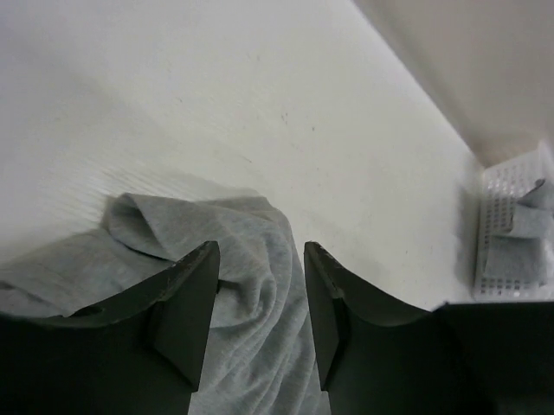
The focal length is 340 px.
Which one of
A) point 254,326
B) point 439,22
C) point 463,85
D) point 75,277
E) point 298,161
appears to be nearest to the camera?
point 75,277

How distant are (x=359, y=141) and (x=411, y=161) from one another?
0.13 meters

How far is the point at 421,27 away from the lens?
0.48m

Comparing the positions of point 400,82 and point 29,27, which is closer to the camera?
point 29,27

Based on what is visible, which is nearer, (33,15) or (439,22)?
(33,15)

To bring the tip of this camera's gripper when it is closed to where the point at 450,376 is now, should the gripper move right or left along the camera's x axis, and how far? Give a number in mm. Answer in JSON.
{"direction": "right", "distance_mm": 24}

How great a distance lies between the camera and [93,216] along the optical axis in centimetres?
22.1

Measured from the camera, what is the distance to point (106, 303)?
0.08 meters

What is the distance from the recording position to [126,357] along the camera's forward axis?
0.06 m

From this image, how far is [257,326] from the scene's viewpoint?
227 millimetres

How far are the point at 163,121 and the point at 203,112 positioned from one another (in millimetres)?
37

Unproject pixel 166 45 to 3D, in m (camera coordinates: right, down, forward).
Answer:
(-0.081, -0.130, 0.261)

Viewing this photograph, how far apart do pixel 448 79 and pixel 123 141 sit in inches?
21.00

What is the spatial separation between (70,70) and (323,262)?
211 millimetres

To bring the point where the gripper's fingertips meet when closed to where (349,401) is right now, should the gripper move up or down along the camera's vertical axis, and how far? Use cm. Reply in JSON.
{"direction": "down", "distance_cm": 2.7}

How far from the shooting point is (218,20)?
0.962 feet

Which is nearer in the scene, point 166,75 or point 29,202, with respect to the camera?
point 29,202

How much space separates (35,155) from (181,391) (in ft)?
0.59

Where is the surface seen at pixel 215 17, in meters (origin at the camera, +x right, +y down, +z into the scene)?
(-0.048, -0.170, 0.292)

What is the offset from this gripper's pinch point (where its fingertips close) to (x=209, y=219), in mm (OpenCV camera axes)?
(-35, -12, 70)

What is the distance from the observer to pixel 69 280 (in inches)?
7.60

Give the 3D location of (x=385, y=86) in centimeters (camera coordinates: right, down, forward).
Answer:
(16.0, -17.6, 46.6)

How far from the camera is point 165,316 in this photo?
0.08m

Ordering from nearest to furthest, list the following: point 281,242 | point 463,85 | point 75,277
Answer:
1. point 75,277
2. point 281,242
3. point 463,85

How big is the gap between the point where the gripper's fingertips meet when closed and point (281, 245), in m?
0.11

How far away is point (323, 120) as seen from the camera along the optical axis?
375 millimetres

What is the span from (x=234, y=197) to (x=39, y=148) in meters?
0.14
